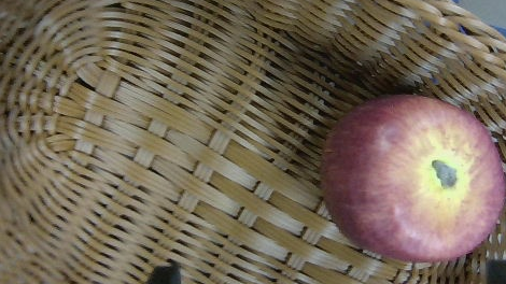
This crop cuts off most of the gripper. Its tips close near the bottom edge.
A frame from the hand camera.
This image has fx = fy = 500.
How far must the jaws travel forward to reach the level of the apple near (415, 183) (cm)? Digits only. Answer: 4.3
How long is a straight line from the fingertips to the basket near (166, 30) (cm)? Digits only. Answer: 15.0
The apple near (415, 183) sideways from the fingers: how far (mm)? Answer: 36 to the right
